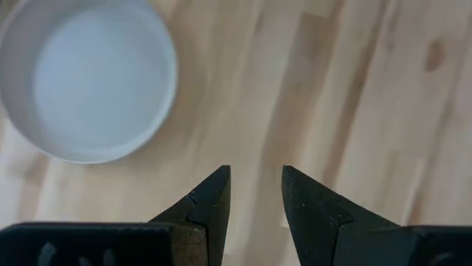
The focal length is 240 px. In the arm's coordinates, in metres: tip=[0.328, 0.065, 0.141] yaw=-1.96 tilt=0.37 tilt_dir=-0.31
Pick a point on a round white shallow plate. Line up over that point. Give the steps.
Round white shallow plate: pixel (89, 62)
Spot straight below the gripper: (251, 155)
Offset right in the picture ≈ -0.177 m
Offset up in the picture ≈ 0.102 m
Picture right, in the arm's axes = (cos(yaw), sin(yaw)) = (cos(-1.96), sin(-1.96)) = (-0.379, -0.925)
Picture up, in the arm's axes = (-sin(yaw), cos(yaw)) = (0.925, -0.379)
Move = offset right × picture right + offset up × picture up = -0.177 × (-0.379, -0.925) + 0.102 × (0.925, -0.379) = (0.161, 0.125) m
Target = tip + move = (0.328, 0.065) + (0.161, 0.125) = (0.489, 0.190) m
Distance to move = √(0.161² + 0.125²) = 0.204 m
Lined up already (within 0.02 m)? 0.204 ≥ 0.02, so no
